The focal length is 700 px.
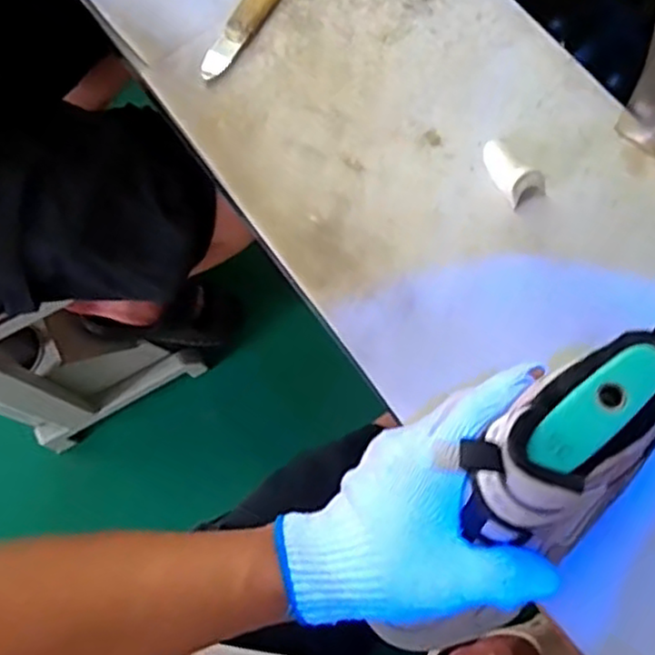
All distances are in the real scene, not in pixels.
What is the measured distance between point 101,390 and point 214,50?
748 millimetres

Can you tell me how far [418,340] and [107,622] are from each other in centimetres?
26.2

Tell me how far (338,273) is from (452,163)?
128mm

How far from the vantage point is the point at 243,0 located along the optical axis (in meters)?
0.603

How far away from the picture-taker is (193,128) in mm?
588

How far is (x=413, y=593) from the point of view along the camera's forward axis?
384 mm

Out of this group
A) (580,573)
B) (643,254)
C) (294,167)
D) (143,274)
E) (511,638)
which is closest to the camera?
(580,573)

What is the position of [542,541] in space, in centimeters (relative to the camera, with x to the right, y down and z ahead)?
(12.6, 12.4, 40.6)

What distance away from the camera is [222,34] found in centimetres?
59.3

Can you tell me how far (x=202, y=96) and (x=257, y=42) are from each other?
0.069 meters

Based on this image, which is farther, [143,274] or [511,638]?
[511,638]

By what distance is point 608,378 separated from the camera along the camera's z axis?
0.349 metres

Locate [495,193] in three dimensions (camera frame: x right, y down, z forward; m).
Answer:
(0.131, -0.105, 0.529)

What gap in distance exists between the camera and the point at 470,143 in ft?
1.785

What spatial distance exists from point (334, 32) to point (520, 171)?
0.708ft

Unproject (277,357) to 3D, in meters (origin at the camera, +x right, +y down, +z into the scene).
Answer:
(-0.090, 0.053, 1.303)

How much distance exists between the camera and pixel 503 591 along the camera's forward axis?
1.259ft

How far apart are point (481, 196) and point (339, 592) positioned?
0.994 feet

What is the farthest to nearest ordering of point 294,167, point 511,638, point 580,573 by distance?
point 511,638 → point 294,167 → point 580,573

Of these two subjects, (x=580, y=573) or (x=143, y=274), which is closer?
(x=580, y=573)

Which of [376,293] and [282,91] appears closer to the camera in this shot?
[376,293]

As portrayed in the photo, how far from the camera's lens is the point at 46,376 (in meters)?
1.097

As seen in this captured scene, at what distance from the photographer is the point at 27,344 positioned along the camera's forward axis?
1.110 m
